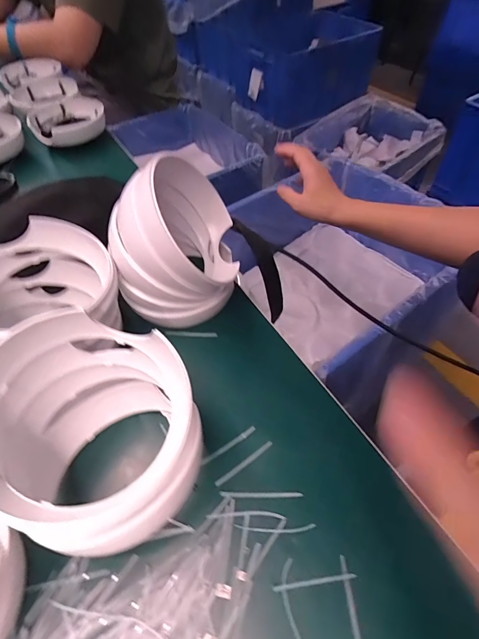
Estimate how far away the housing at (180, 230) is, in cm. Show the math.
Edge pixels: (171, 155), (171, 328)
Real size ≈ 15.4 cm
Size in the image = 328 - 155 = 173 px
Focal length ≈ 340 px
Distance from the camera = focal length · real size / size in the image = 340 · 15.4 / 173 = 30.3 cm
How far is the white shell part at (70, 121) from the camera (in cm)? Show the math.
Edge pixels: (30, 130), (103, 105)
Real size ≈ 12.8 cm
Size in the image = √((103 - 30)² + (130 - 105)²) = 77 px
Distance from the camera = focal length · real size / size in the image = 340 · 12.8 / 77 = 56.5 cm
